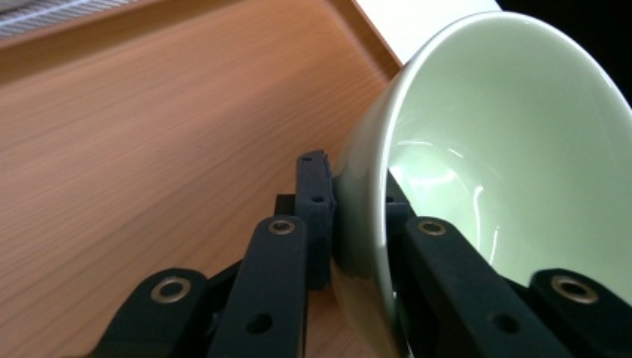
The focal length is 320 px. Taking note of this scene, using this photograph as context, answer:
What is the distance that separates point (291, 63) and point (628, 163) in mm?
136

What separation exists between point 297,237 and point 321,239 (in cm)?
1.1

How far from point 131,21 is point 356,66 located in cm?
11.2

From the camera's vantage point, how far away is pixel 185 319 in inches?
2.07

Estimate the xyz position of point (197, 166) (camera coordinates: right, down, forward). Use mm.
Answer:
(-47, -5, 129)

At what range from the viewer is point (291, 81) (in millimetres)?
160

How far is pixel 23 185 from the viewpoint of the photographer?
0.10m

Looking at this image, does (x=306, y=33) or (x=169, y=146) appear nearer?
(x=169, y=146)

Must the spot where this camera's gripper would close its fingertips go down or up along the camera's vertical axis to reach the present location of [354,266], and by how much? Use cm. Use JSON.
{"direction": "down", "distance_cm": 1.9}

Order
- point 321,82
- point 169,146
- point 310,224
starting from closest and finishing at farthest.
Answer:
1. point 310,224
2. point 169,146
3. point 321,82

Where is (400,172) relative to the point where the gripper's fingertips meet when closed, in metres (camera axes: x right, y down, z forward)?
(0.028, -0.005, 0.035)

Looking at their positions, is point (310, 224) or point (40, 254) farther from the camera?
point (40, 254)

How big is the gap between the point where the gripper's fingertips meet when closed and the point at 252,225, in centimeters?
4.5

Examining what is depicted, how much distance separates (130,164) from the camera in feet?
0.39

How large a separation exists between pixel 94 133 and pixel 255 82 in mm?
69

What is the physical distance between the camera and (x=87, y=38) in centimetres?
11.7

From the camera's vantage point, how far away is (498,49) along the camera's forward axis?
3.76 inches

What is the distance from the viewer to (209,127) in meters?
0.14

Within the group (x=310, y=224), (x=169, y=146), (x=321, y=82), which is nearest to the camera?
(x=310, y=224)

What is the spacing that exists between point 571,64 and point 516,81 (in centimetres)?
1.4

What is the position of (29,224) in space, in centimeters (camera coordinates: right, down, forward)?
(-9.0, 1.4, 10.1)

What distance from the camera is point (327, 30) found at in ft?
0.59

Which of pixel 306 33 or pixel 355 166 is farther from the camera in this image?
pixel 306 33

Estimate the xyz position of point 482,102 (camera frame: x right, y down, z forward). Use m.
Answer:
(0.058, -0.027, 0.112)

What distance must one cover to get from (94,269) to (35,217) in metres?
0.02

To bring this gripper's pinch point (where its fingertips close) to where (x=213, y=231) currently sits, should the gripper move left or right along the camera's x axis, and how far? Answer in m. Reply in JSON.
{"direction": "left", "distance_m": 0.049}

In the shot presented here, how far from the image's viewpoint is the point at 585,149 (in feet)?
0.34
